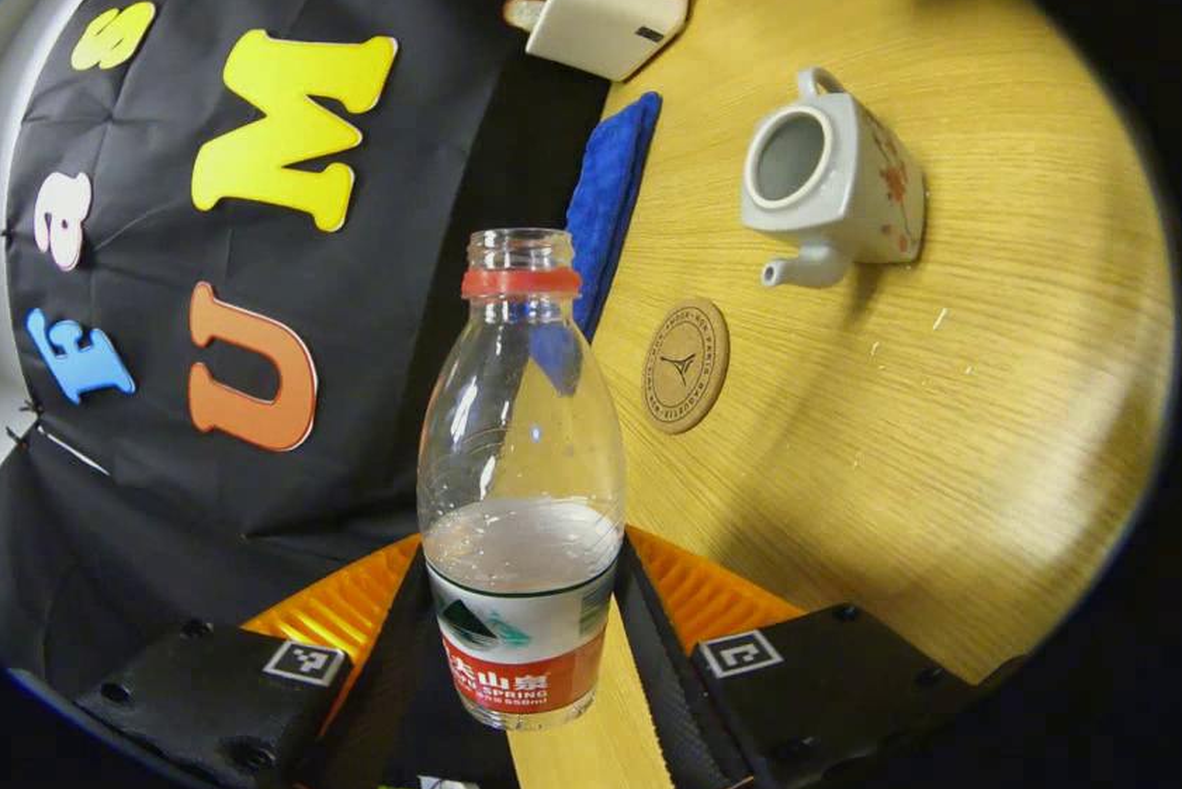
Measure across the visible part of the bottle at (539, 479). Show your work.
Real size ≈ 5.1 cm
Edge pixels: (418, 479), (624, 479)
Apparent size = 624 − 418 = 206 px
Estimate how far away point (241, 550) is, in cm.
65.3
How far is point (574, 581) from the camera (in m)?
0.095
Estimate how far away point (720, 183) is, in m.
0.273
